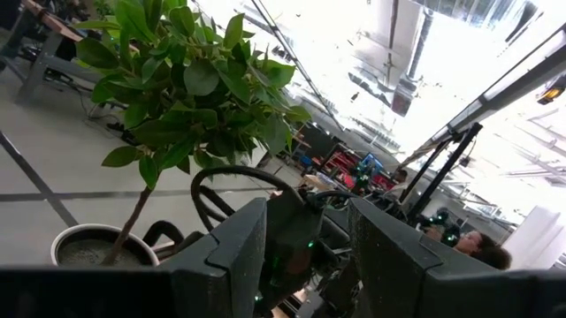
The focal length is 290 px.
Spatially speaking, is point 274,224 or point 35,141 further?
point 35,141

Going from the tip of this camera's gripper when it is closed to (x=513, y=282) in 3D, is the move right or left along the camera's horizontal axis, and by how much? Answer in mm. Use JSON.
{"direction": "right", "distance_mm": 21}

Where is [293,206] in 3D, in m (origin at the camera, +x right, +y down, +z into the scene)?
(0.008, 0.044, 0.284)

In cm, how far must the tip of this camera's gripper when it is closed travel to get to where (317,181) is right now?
220.3

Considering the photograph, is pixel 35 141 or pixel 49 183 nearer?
pixel 49 183

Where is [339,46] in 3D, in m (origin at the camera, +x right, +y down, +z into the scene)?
(0.868, -1.841, 4.559)

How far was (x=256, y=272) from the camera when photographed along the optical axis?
3.20 inches

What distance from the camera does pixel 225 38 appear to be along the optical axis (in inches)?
10.06

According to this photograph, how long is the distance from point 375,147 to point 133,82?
5015mm

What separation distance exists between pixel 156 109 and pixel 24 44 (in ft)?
13.45

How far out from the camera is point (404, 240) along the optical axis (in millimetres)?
70

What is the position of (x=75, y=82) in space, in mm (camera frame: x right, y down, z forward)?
(-2595, -981, 3515)

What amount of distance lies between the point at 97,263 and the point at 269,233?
0.26 metres

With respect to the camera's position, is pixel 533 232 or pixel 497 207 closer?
pixel 533 232

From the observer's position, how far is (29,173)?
82.82 inches

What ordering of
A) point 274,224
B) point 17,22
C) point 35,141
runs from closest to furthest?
point 274,224, point 35,141, point 17,22

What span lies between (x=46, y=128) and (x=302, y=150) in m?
3.73

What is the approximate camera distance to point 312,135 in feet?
17.30

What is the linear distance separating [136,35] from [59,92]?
14.956 ft

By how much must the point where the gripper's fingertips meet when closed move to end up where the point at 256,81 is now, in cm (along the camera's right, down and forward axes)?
(-3.6, -9.2, 15.2)

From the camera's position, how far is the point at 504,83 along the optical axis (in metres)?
2.08

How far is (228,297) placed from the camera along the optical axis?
0.06 metres

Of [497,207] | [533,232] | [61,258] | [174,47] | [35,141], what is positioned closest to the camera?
[174,47]

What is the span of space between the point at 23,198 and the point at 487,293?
8.309 ft

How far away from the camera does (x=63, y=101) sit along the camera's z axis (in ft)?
11.84

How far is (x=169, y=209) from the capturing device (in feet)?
9.29

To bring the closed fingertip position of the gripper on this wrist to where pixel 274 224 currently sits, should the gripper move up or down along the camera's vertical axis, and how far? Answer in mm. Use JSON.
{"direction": "down", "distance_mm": 40}
